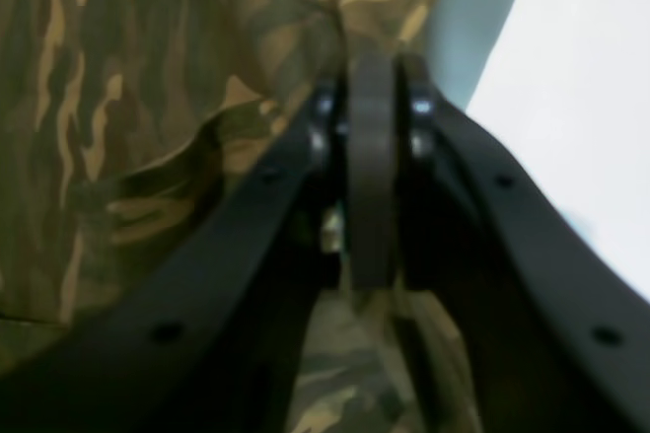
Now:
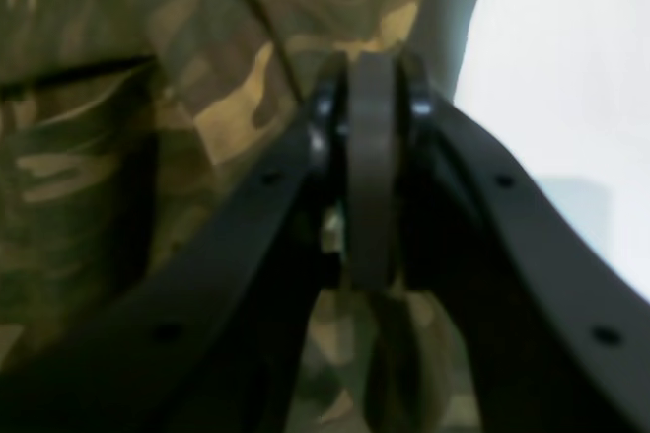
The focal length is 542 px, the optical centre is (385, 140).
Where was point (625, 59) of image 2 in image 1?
[625, 123]
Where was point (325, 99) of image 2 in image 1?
on the gripper
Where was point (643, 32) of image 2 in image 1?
[640, 99]
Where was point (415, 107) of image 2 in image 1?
on the gripper
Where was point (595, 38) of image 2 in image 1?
[598, 104]
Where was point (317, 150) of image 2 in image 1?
on the gripper
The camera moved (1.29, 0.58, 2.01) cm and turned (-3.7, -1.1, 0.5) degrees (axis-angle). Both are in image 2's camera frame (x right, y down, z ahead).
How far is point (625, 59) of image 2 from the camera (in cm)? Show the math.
Same point in image 1: (625, 123)
Lens distortion: small
Corrected for the turn = (625, 123) rotated by (3.7, 1.1, -0.5) degrees = (638, 85)
Shift in y = 85 - 59 = 26 px
Pixels from centre = 85 - 140 = -55 px
Depth = (focal length × move down - pixels from centre × move ahead) / shift = (542 × 0.58 - (-55) × 2.01) / 26 = (314.36 - (-110.55)) / 26 = 424.91 / 26 = 16.3 cm
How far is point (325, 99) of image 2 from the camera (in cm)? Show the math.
Same point in image 1: it moves with the camera, so can't triangulate
Depth ≈ 10.0 cm
